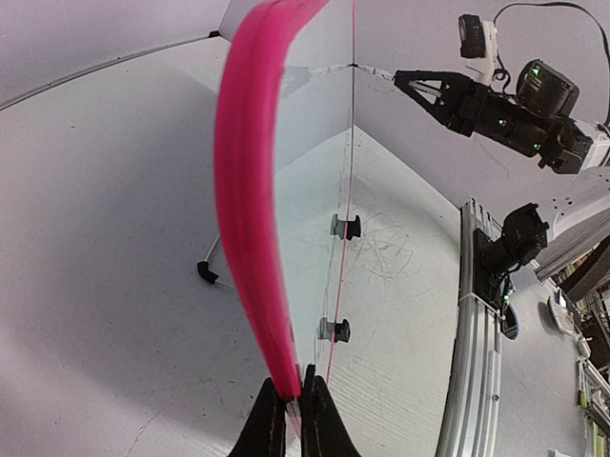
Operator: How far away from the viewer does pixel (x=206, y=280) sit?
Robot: 12.3 inches
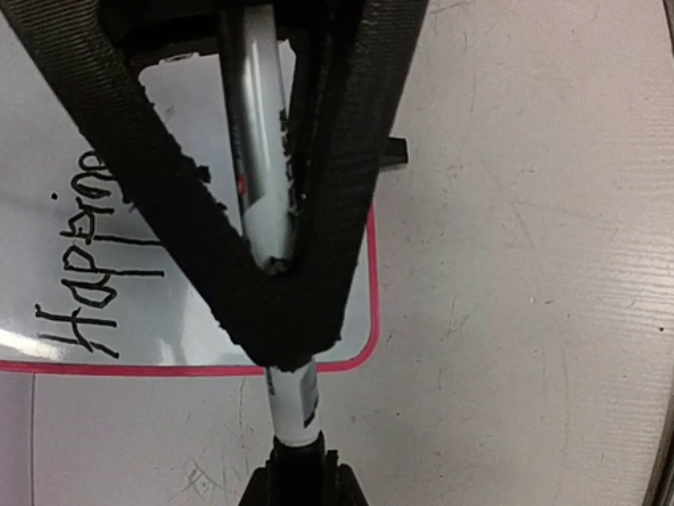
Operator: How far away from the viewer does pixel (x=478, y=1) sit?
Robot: 11.4 inches
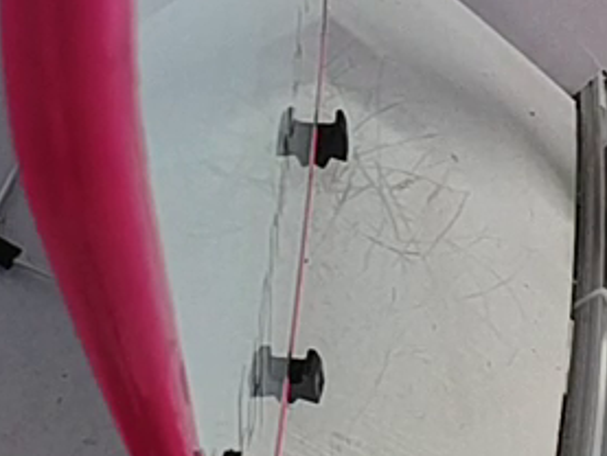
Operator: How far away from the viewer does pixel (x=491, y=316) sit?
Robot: 18.6 inches
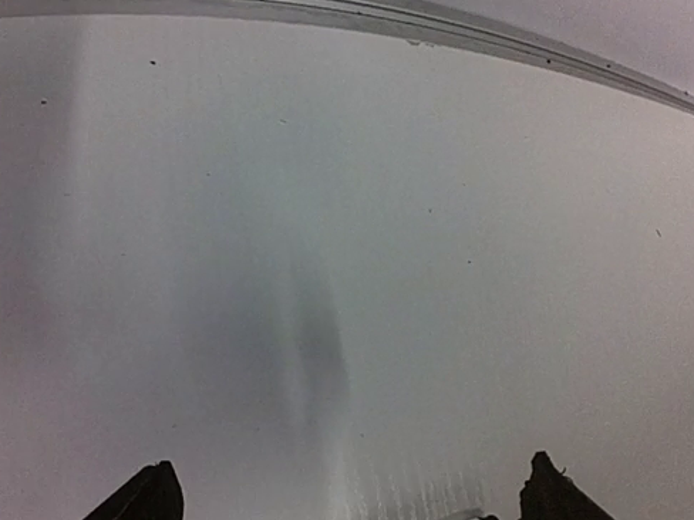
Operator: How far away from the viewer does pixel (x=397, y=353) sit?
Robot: 6.4 inches
